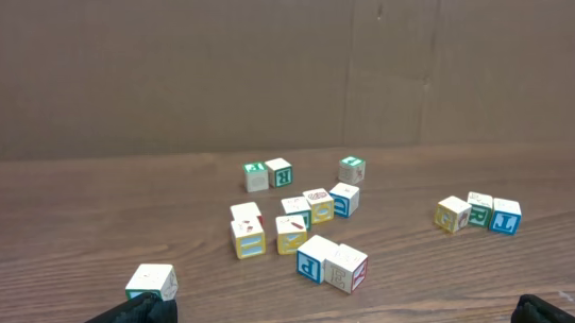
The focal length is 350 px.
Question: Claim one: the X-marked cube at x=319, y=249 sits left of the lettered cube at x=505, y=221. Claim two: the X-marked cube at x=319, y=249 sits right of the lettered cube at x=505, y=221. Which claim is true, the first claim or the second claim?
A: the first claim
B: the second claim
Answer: A: the first claim

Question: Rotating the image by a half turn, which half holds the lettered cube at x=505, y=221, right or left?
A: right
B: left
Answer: B: left

